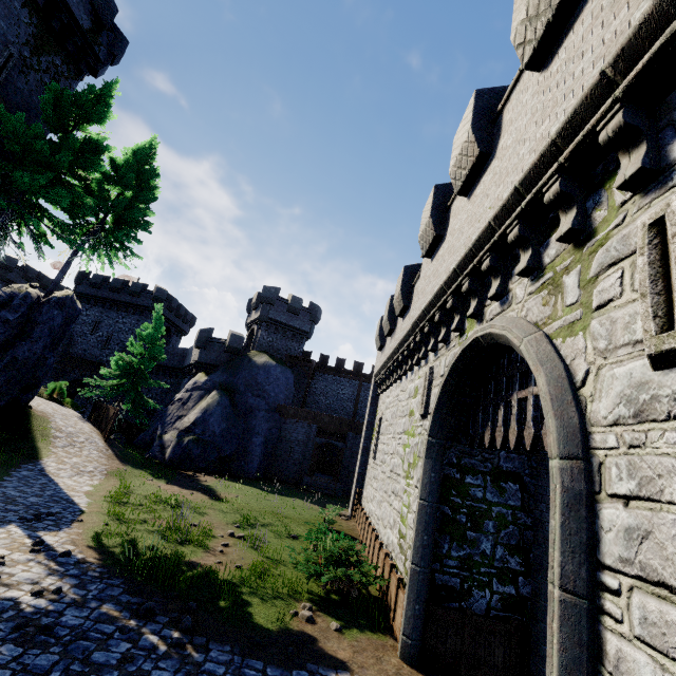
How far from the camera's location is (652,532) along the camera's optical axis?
8.83ft

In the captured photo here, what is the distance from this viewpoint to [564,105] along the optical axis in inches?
177

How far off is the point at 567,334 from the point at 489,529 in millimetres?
5909

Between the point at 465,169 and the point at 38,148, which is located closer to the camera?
the point at 465,169

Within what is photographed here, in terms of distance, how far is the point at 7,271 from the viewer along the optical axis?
42938 mm

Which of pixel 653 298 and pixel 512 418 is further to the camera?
pixel 512 418

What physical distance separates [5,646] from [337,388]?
31452mm

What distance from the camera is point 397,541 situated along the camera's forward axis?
32.6 ft

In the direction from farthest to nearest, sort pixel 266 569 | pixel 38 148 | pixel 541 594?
pixel 38 148, pixel 266 569, pixel 541 594

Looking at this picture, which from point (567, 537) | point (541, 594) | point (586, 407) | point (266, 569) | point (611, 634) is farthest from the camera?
point (266, 569)

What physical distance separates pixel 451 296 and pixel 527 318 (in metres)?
3.16

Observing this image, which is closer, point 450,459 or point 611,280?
point 611,280

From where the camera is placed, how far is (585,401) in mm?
3697

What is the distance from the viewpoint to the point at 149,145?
2311 centimetres

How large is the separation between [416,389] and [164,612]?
28.8 feet

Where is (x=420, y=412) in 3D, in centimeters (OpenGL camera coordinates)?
(242, -217, -986)

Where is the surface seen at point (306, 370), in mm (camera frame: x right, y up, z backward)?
(-3382, -3497, -36688)

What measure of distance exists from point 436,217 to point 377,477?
37.9 feet

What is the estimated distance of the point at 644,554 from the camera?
107 inches

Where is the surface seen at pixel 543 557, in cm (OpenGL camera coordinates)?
(453, -483, -745)

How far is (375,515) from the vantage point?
1424 centimetres

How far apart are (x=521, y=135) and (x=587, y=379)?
14.5 ft

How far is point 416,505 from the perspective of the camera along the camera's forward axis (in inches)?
318
